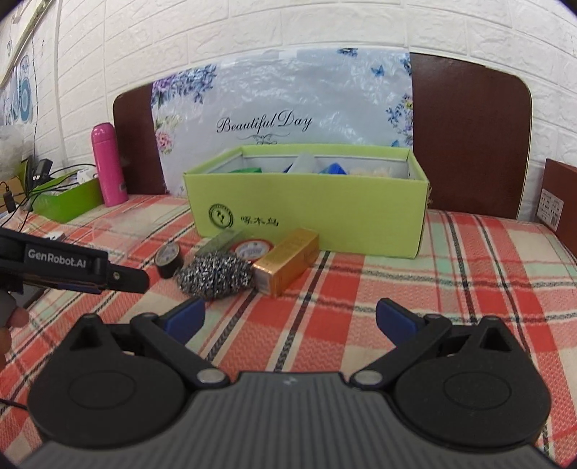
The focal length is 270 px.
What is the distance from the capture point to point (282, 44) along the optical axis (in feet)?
1.196

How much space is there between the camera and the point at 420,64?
11.71 inches

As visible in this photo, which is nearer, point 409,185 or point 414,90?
point 409,185

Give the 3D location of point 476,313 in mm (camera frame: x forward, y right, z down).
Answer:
(190, 168, 72)

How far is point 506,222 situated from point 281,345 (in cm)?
37.4

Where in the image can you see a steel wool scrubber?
(215,275)

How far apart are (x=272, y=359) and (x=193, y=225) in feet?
0.847

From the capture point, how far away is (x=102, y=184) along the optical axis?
0.508 m

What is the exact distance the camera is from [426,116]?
1.083ft

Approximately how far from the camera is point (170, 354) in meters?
0.064

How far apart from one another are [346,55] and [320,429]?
16.55 inches

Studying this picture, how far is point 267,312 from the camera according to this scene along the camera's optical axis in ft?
0.723

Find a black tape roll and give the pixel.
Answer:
(168, 259)

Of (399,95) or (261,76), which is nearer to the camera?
(399,95)

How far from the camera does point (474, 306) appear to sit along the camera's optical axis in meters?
0.198

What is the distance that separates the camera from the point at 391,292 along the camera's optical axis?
0.232 meters

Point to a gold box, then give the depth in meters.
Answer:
[287, 261], 0.237 meters

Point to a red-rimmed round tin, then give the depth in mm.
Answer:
[251,250], 278 mm

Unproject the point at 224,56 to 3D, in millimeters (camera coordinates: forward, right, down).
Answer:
(398, -117, -319)

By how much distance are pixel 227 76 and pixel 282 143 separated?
6.10 inches

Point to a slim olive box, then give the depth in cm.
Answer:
(220,240), 29.0 cm

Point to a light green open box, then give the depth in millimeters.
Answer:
(307, 213), 280 millimeters

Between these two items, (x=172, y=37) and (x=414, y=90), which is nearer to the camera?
(x=414, y=90)
